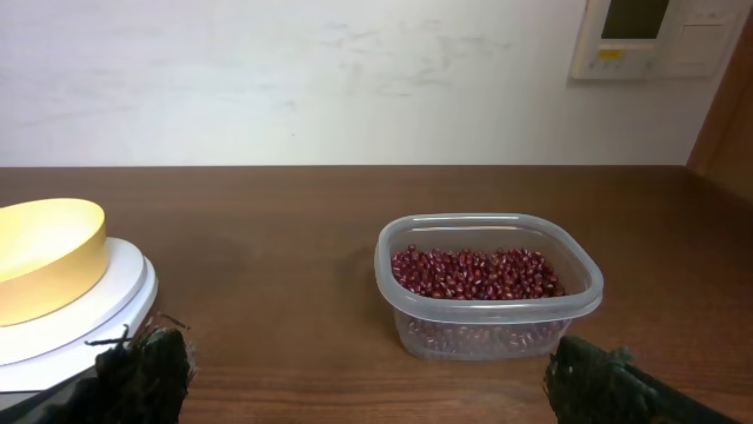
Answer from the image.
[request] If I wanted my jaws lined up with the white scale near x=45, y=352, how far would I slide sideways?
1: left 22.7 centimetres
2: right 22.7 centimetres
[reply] 1
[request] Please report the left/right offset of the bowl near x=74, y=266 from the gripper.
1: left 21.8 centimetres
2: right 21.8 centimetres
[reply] 1
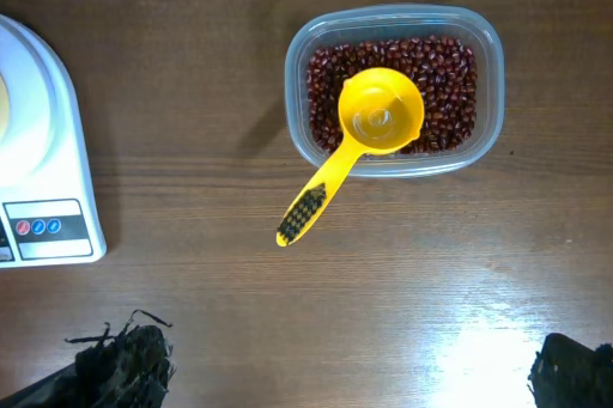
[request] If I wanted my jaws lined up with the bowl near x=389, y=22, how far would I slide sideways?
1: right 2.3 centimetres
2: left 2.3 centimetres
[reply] 1
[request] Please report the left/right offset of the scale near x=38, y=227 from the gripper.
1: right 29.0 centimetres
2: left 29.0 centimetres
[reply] 2
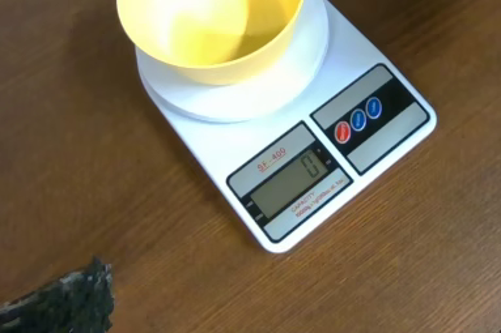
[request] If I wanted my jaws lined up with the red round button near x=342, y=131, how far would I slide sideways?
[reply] right 1.9 centimetres
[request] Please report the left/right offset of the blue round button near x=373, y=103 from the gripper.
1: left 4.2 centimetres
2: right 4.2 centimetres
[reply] 2
